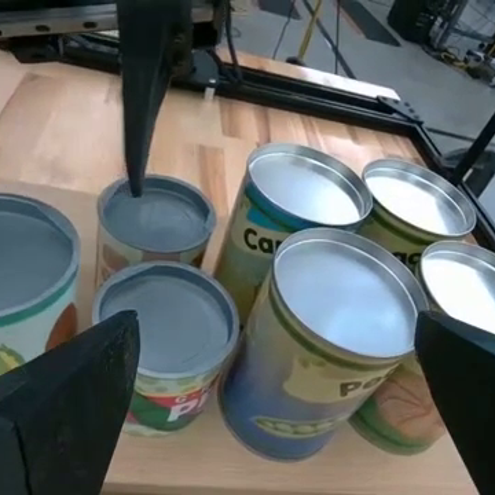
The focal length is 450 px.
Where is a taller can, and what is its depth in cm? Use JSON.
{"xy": [303, 191], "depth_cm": 22.9}
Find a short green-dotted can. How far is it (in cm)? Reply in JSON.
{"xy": [421, 215], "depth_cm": 24.1}
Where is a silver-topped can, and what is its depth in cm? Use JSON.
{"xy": [480, 289], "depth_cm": 20.9}
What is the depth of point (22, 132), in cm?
43.0
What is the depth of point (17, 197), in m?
0.187
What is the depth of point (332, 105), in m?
0.630
